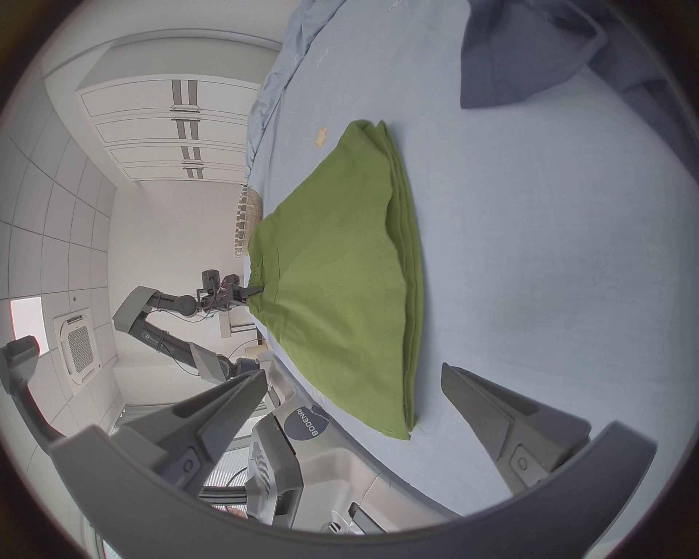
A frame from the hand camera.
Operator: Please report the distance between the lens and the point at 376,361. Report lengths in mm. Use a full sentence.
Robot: The z-distance from the camera to the point at 376,361 is 143 mm.
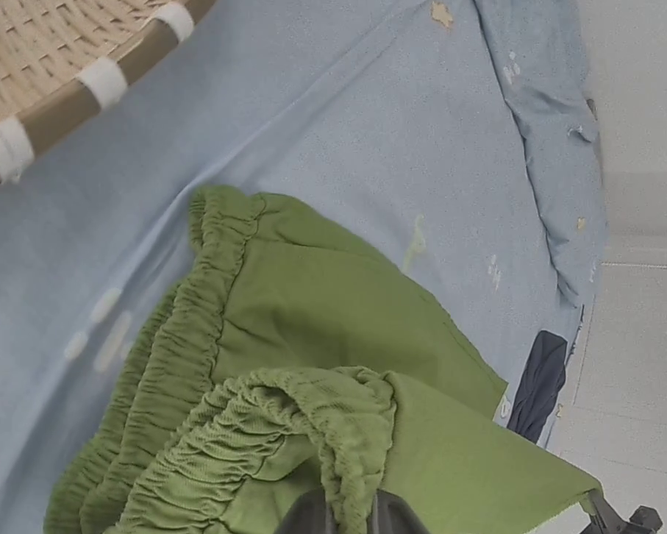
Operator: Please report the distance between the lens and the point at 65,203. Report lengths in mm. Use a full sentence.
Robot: The z-distance from the camera to the point at 65,203 is 128 mm.
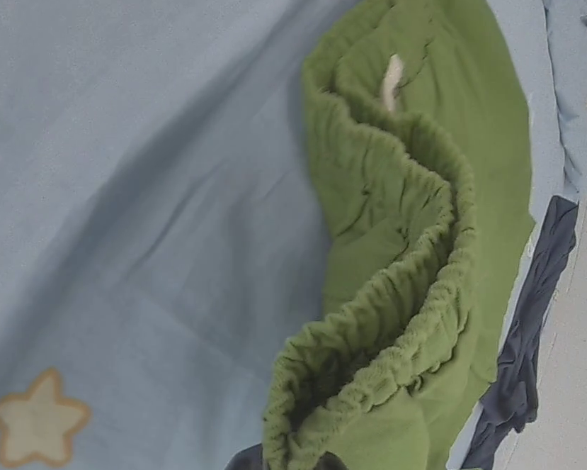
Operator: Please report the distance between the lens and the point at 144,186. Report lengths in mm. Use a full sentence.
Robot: The z-distance from the camera to the point at 144,186 is 114 mm.
